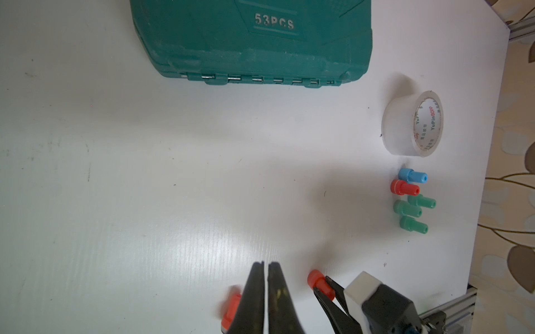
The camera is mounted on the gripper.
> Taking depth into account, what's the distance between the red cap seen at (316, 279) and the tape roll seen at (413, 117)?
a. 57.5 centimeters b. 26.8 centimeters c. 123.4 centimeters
b. 26.8 centimeters
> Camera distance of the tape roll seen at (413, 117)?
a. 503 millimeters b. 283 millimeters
b. 283 millimeters
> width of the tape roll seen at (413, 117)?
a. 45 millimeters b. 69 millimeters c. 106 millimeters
c. 106 millimeters
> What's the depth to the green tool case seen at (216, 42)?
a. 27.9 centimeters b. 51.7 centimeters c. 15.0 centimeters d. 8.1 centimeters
c. 15.0 centimeters
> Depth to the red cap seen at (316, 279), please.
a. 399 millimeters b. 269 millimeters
b. 269 millimeters
